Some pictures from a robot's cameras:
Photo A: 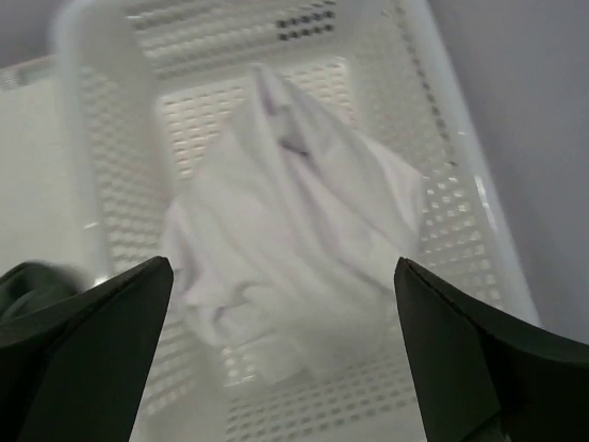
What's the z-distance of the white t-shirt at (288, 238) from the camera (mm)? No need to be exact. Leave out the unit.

306

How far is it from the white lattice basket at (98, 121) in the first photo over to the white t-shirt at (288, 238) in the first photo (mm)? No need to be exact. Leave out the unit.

163

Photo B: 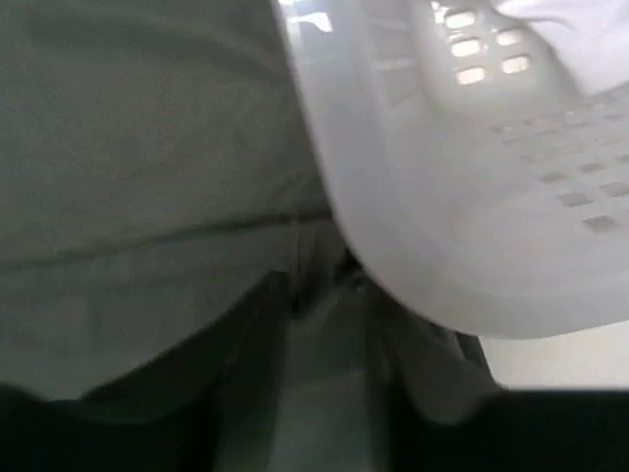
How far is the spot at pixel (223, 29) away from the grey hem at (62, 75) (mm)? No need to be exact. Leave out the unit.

58

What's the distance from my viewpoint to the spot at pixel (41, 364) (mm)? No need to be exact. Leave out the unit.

232

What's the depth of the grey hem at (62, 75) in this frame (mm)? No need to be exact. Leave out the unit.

207

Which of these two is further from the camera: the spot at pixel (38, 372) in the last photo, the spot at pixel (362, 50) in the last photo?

spot at pixel (38, 372) in the last photo

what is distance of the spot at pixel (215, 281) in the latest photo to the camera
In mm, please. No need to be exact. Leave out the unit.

223

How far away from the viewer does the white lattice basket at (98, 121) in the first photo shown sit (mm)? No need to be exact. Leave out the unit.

306

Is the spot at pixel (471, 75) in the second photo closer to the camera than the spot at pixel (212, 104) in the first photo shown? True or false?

true

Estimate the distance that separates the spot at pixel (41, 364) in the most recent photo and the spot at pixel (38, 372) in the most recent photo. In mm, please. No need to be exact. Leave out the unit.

3

